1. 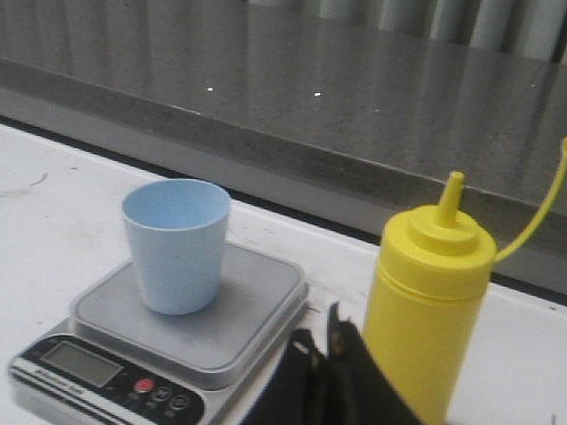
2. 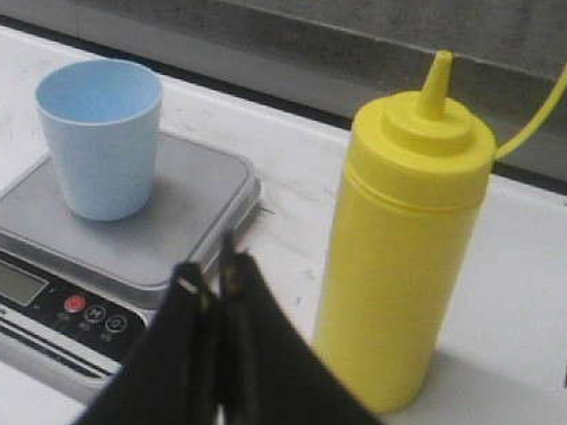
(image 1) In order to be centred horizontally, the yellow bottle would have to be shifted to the left.
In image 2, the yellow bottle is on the right.
